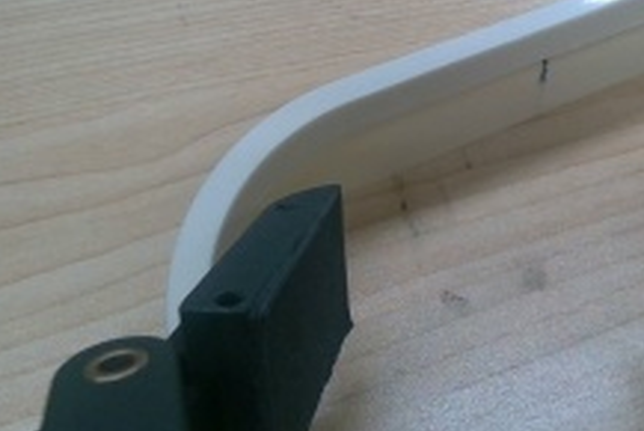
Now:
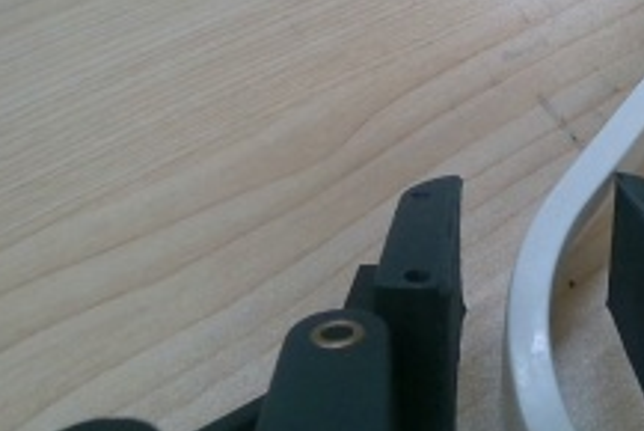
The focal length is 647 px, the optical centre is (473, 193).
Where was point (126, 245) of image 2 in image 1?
out of view
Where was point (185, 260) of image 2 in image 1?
out of view
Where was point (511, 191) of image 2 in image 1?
hidden
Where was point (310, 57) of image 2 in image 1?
[183, 54]
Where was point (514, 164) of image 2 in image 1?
hidden
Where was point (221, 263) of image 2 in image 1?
out of view
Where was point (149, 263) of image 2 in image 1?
out of view
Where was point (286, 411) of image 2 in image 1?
on the gripper
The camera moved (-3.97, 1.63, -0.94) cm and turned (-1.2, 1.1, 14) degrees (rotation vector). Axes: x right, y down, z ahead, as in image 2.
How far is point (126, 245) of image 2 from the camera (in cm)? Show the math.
In image 1: out of view, so can't triangulate
Depth ≈ 14.2 cm
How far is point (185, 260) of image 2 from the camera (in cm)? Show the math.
In image 1: out of view, so can't triangulate
Depth ≈ 13.9 cm
